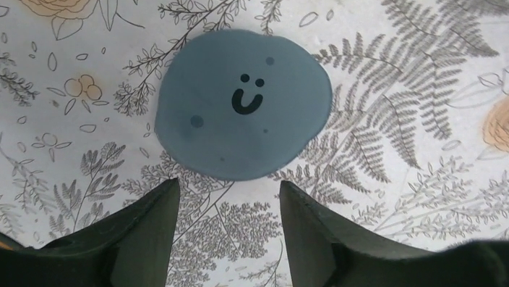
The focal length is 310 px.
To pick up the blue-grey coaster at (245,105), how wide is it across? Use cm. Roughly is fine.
About 9 cm
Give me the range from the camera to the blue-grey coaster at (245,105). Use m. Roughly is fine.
About 0.16 m
